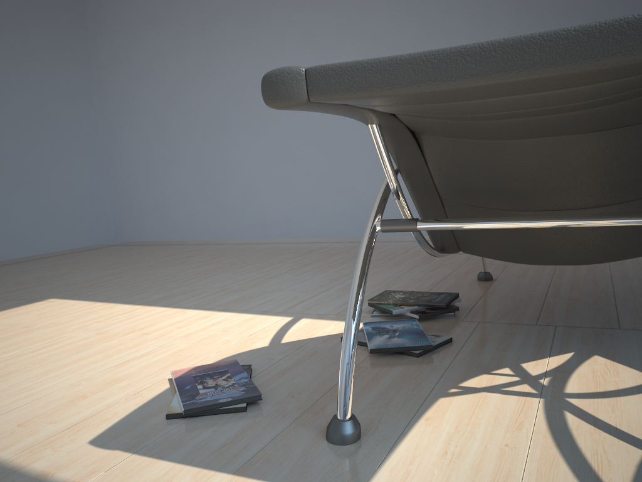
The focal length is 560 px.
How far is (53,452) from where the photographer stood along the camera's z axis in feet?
3.90

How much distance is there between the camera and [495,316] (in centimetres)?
203

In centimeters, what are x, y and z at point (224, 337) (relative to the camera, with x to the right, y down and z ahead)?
(-35, 35, 200)

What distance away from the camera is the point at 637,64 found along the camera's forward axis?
58 cm

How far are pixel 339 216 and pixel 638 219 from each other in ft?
11.9

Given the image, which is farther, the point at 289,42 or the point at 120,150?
the point at 120,150

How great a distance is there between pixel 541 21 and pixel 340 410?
3.58 m

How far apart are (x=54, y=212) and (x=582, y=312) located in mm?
4761

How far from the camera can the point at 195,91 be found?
16.9 ft

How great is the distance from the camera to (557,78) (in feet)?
2.03

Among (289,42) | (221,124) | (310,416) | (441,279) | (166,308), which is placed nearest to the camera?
(310,416)

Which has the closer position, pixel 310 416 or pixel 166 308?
pixel 310 416

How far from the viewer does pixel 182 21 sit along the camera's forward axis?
513cm

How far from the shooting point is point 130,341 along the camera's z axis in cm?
204

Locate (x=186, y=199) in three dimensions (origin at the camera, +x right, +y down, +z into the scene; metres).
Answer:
(-1.30, -0.40, 5.37)

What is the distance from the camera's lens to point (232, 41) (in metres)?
4.92

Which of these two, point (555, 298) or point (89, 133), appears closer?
point (555, 298)

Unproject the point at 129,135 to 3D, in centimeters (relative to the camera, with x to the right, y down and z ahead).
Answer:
(-192, -106, 558)

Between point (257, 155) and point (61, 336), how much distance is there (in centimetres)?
303

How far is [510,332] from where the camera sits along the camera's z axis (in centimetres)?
182

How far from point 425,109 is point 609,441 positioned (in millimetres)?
748

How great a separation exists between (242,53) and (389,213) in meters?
1.94

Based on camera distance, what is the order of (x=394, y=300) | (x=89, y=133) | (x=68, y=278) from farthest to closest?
(x=89, y=133) > (x=68, y=278) > (x=394, y=300)
